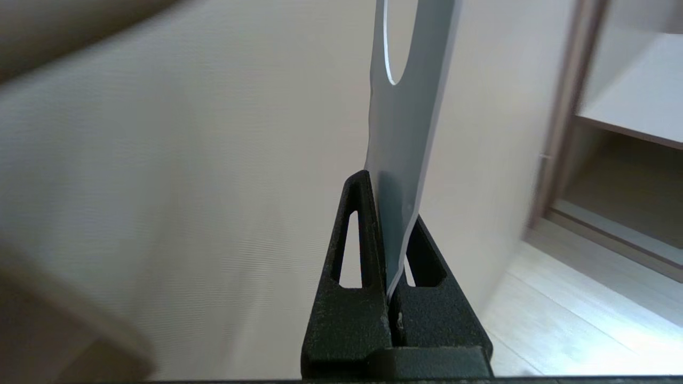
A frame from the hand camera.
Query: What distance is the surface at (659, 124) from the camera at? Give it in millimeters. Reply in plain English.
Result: Approximately 764 millimetres.
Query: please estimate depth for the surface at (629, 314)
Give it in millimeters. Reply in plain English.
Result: Its depth is about 887 millimetres.
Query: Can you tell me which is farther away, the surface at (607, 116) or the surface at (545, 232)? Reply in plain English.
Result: The surface at (545, 232) sits farther back.
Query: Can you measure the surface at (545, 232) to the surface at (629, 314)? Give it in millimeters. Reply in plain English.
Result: Estimated: 288 millimetres.
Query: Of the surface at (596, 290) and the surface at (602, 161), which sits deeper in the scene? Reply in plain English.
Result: The surface at (602, 161) lies farther out.
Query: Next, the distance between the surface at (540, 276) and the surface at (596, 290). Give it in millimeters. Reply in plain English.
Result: The distance is about 137 millimetres.
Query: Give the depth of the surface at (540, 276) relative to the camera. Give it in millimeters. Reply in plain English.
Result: Estimated at 1001 millimetres.
